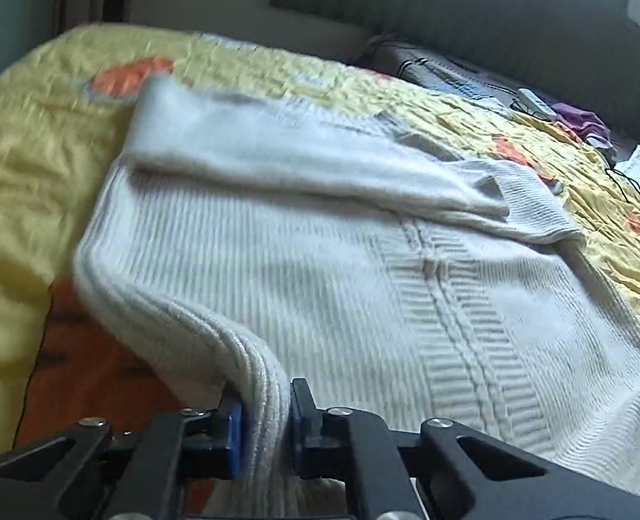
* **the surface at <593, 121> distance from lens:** 129.1 cm
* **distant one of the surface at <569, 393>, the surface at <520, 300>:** the surface at <520, 300>
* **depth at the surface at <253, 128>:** 43.3 cm
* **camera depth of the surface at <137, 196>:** 30.7 cm
